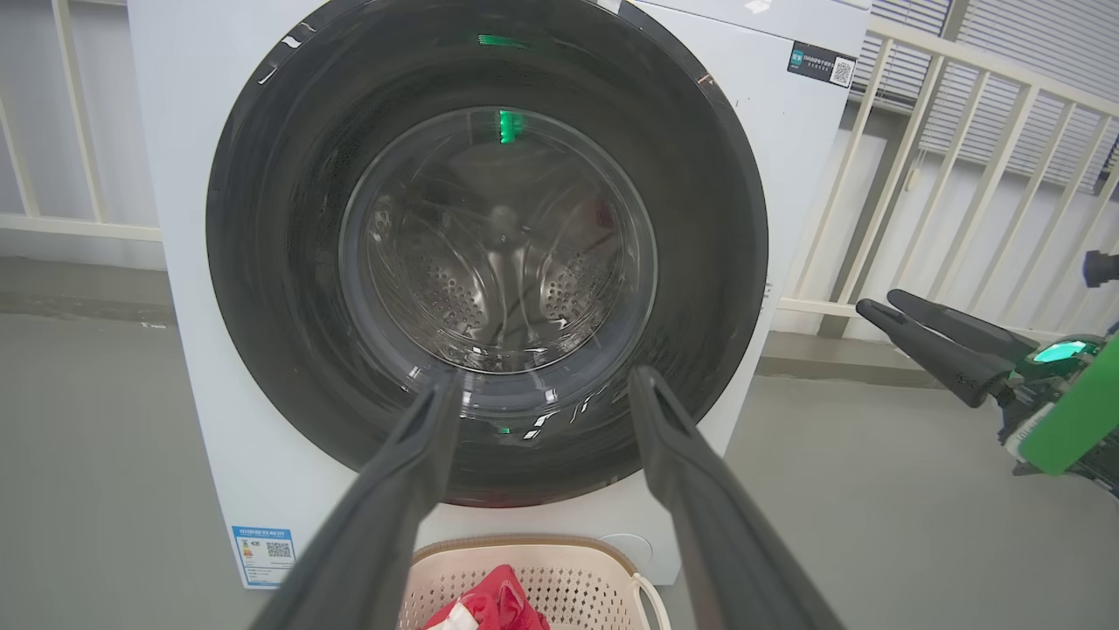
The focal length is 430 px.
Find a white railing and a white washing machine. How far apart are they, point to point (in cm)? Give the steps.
White railing: pixel (822, 230), depth: about 136.0 cm
White washing machine: pixel (487, 185), depth: about 39.1 cm
Difference in the image plane: about 92.4 cm
Depth difference = 136.0 - 39.1 = 96.9 cm
Distance = sqrt(difference in the image plane^2 + depth difference^2) = sqrt(92.4^2 + 96.9^2) = 133.9 cm
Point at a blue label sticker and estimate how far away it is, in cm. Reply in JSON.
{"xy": [266, 548], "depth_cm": 48.8}
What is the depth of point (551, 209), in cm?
40.7
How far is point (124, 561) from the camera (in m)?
0.53
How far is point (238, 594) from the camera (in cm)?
52.0
